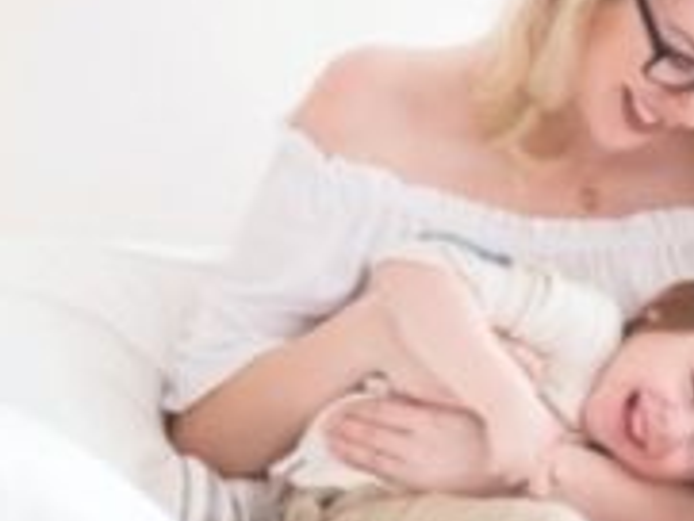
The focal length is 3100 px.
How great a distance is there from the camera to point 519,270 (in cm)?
239

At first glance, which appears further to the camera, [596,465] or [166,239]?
[166,239]

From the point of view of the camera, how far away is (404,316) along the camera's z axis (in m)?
2.34

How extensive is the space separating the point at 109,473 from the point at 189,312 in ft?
1.61

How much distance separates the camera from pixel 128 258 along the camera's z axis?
2512 mm

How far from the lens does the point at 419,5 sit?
9.71 feet

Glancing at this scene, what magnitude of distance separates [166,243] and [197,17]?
205mm

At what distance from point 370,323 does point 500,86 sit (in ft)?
0.81

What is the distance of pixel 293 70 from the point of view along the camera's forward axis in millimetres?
2855

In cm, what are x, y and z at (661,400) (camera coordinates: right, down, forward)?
(23, 11, 231)

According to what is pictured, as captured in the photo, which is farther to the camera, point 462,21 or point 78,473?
point 462,21

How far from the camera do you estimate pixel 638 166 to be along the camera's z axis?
8.39 ft

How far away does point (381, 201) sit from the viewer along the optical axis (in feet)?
8.02

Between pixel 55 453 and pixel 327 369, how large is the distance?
1.47ft

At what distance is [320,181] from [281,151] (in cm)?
5

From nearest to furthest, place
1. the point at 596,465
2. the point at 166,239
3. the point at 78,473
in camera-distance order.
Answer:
the point at 78,473
the point at 596,465
the point at 166,239

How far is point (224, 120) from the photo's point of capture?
2810 mm

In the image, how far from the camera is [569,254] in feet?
8.13

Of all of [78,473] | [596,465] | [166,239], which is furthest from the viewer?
[166,239]

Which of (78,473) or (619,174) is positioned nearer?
(78,473)

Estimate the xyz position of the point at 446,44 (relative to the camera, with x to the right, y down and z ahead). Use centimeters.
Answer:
(10, -21, 299)

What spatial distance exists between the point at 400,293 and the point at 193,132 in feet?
1.63

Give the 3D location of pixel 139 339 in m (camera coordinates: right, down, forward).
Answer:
(-0.16, 0.06, 2.46)
